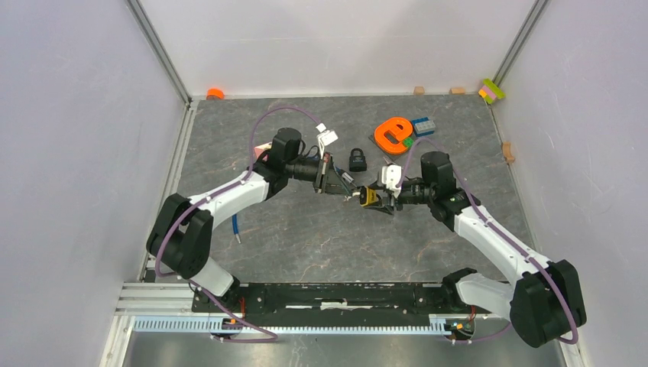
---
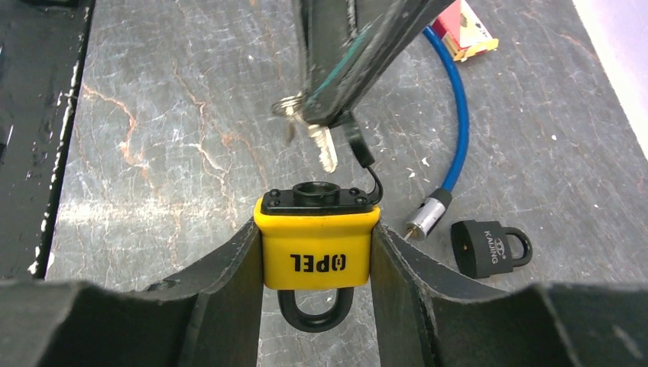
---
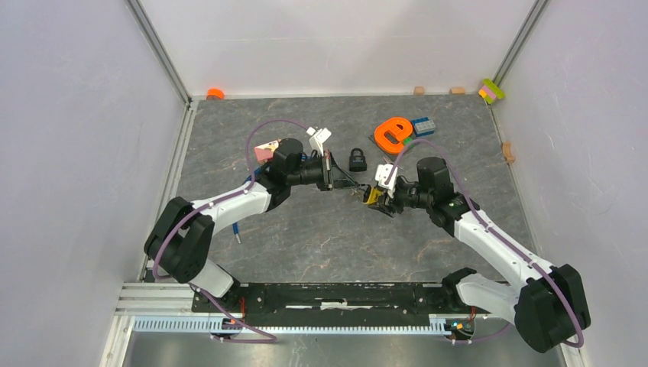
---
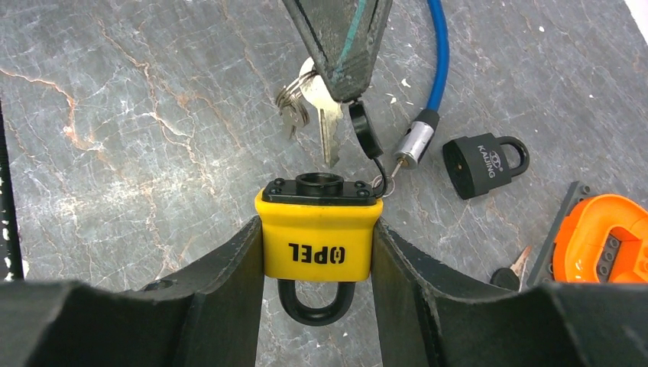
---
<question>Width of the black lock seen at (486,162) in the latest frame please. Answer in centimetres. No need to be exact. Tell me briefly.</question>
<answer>I'd put it at 5 cm.</answer>
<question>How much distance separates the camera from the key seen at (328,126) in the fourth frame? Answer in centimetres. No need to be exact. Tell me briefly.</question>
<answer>It's 12 cm away.</answer>
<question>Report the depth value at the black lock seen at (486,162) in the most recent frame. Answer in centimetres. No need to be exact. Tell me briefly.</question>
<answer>Its depth is about 30 cm.</answer>
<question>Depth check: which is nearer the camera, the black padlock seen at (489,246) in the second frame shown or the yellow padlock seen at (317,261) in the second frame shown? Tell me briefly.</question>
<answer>The yellow padlock is nearer.</answer>
